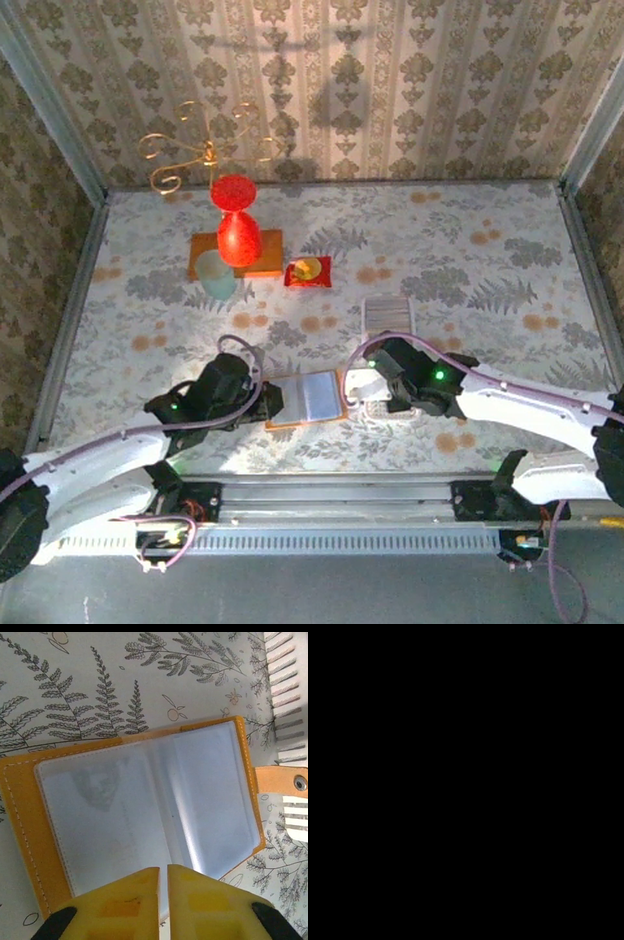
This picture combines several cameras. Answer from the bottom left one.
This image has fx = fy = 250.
how much to nudge the hand left or right for the white basket @ column 292, row 728
Use centimetres. Round it.
right 11
how much to nudge the hand left or right for the open orange leather card holder @ column 145, row 806
Use centimetres. Round it.
left 1
Along the approach vector, what's the offset from the TCP to the white basket @ column 292, row 728? Use centimetres. Round it. Digits only.
14
Question for the scene: gripper goes 8 cm ahead in its facing direction — is the open orange leather card holder @ column 145, row 806 still beyond it?
no
